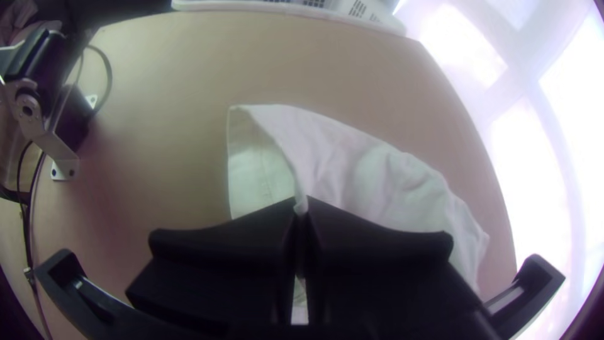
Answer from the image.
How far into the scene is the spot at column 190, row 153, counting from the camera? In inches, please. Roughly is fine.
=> 7
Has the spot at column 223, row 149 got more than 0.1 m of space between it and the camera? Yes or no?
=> Yes
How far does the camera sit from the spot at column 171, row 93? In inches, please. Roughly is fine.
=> 8
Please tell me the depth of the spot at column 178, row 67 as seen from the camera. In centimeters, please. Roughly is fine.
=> 23
